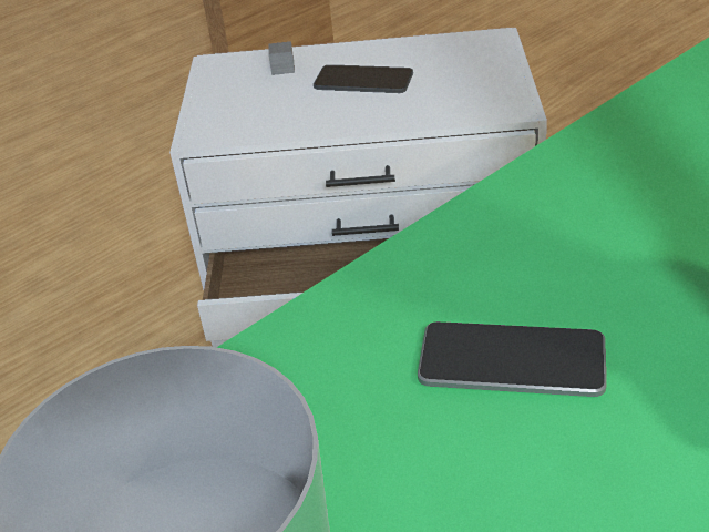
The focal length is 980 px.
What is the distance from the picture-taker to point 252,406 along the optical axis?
68.6 cm

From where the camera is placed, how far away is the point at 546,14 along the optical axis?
2.783m

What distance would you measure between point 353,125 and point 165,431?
85.1 cm

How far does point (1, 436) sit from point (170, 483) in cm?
108.7

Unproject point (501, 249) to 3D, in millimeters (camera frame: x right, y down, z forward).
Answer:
(136, -15, 907)

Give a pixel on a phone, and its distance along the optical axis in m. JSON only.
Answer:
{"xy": [513, 358], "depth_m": 0.784}

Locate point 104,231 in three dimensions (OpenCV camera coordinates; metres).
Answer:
(-0.547, -0.076, 2.144)

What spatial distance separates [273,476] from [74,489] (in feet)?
0.459

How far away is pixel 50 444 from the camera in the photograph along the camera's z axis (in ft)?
2.143

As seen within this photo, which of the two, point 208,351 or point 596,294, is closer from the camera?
point 208,351

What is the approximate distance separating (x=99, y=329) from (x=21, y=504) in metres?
1.291

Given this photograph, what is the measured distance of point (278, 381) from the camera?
0.644m

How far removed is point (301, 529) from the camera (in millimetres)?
567

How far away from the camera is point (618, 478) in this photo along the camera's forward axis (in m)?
0.693

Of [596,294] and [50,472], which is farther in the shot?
[596,294]

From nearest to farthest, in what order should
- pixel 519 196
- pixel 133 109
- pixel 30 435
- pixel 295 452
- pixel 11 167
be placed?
pixel 30 435, pixel 295 452, pixel 519 196, pixel 11 167, pixel 133 109

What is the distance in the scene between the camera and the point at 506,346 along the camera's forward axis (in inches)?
31.32

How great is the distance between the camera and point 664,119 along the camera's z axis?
1.058 meters
